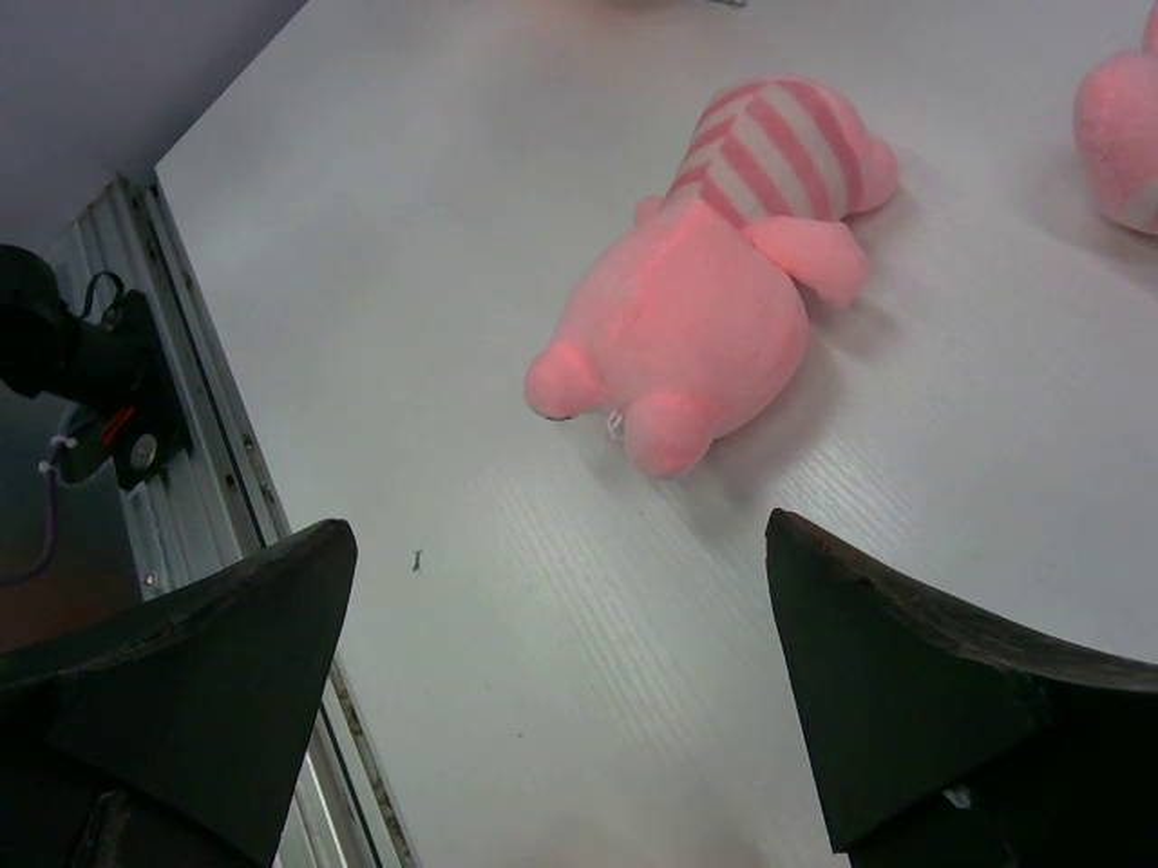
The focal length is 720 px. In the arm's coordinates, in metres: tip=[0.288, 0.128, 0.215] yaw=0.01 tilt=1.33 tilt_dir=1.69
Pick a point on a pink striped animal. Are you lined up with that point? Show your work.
Pink striped animal: at (681, 335)
Spot straight below the gripper: (758, 651)
Gap right in the picture ≈ -0.003 m
Gap up in the picture ≈ 0.118 m
Picture right, in the arm's axes = (cos(yaw), sin(yaw)) = (cos(0.01), sin(0.01)) = (1.000, 0.010)
Picture up, in the arm's axes = (-sin(yaw), cos(yaw)) = (-0.010, 1.000)
Move = gap right × picture right + gap up × picture up = -0.003 × (1.000, 0.010) + 0.118 × (-0.010, 1.000) = (-0.004, 0.118) m
Target = tip + move = (0.288, 0.128) + (-0.004, 0.118) = (0.284, 0.246) m
Length of the move = √((-0.004)² + 0.118²) = 0.118 m
Lined up (within 0.02 m)? 0.118 ≥ 0.02, so no
